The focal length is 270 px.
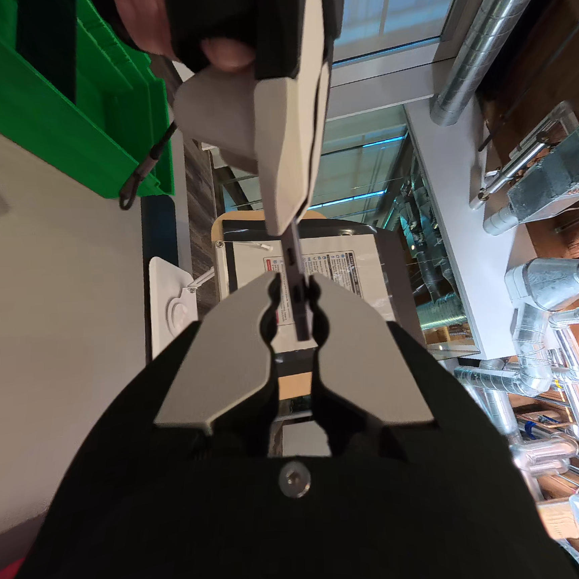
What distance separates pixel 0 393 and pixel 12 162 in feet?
0.76

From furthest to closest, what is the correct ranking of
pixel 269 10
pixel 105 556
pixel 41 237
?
pixel 41 237
pixel 269 10
pixel 105 556

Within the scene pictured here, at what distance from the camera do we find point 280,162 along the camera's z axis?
10.2 centimetres

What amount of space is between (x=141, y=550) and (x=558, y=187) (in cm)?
266.6

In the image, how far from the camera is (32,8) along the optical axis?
320 millimetres

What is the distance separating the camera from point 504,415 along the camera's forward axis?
2.79 meters

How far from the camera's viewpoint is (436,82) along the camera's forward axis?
2945 millimetres

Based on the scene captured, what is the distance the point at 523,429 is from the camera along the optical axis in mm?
2965

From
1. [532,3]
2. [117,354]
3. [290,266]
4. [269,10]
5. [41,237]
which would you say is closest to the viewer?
[269,10]

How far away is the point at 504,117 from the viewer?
245.0 centimetres

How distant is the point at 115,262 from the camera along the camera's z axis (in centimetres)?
41.6

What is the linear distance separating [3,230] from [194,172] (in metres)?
2.91

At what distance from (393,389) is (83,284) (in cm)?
40.6

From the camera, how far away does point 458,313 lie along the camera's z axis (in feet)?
11.91

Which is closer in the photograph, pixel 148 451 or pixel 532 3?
pixel 148 451

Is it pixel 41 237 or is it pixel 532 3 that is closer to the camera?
pixel 41 237

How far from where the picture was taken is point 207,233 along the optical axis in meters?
2.84

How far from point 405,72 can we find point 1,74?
3927 millimetres

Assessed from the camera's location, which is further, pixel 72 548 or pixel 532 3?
pixel 532 3

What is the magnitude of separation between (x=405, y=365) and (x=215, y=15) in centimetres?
13.0

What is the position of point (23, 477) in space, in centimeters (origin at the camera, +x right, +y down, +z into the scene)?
(-23.9, 16.9, 25.3)

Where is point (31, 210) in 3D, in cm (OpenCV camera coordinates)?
(-28.0, -8.7, 30.6)

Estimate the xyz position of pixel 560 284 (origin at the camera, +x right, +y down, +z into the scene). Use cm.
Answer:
(207.5, -4.3, 199.4)
